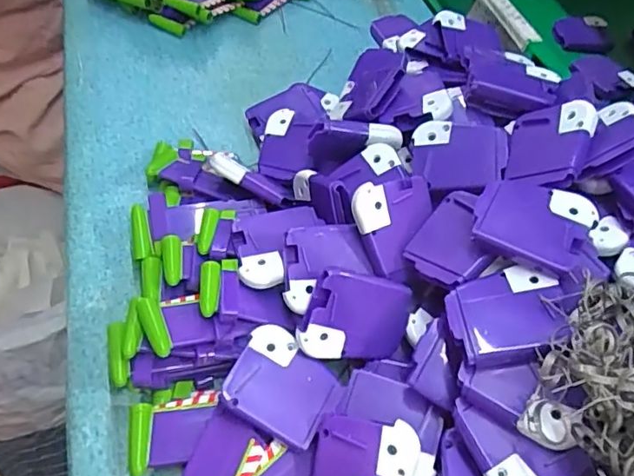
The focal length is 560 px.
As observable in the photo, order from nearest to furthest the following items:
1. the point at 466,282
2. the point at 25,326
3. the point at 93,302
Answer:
the point at 466,282, the point at 93,302, the point at 25,326

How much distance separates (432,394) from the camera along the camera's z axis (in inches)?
12.05

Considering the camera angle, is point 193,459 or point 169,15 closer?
point 193,459

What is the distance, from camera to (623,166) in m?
0.311

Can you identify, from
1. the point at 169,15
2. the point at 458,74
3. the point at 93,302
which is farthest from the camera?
the point at 169,15

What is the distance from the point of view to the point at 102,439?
0.335 metres

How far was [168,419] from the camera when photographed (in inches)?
12.94

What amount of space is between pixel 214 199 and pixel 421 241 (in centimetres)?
15.3

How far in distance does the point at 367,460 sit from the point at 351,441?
0.49 inches

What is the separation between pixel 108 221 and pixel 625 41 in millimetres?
557

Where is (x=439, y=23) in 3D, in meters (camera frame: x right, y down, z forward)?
(0.104, -0.183, 0.463)

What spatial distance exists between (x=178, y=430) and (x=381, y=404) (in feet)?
0.377

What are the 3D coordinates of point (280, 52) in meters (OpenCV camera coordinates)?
(-0.035, -0.181, 0.543)

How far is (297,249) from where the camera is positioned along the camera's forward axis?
1.110 feet

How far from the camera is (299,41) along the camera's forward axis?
21.98 inches

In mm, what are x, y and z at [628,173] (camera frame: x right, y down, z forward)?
(179, -37, 310)

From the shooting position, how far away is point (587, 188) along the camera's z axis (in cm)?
33.4

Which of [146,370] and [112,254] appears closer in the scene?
[146,370]

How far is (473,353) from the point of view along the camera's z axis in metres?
0.283

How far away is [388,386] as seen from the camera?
0.329m

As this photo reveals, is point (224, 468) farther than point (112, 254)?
No

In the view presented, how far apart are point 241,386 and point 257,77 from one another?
30.7 centimetres
